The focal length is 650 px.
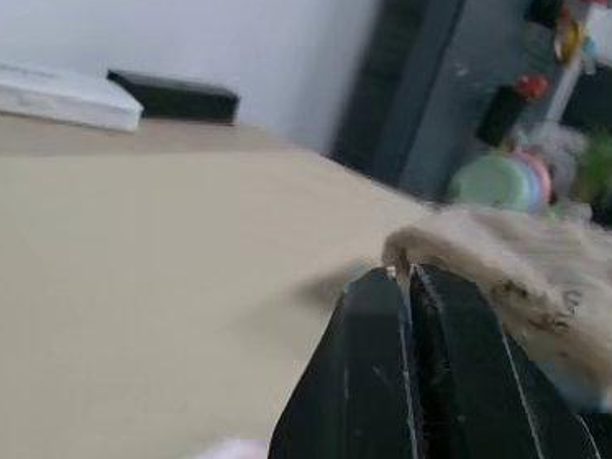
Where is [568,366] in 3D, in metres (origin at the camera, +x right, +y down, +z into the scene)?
(0.142, 0.074, 0.341)

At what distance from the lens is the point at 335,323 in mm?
77

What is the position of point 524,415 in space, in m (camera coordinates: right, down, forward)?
(0.022, 0.019, 0.064)

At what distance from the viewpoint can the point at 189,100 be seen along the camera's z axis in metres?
0.759

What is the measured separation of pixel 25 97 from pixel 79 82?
0.075m

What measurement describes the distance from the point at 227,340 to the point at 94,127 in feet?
1.204

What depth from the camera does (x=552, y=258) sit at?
0.392 m

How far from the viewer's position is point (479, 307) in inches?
3.11

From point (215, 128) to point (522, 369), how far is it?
74.6 cm

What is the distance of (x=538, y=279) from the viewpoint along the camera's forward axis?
366mm

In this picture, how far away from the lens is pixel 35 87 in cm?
57.9

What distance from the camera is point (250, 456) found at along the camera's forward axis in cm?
24.1

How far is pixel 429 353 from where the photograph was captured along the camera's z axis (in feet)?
0.244

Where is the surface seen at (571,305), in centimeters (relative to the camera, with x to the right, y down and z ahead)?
(14.6, 4.2, 34.6)

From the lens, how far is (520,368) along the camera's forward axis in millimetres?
70
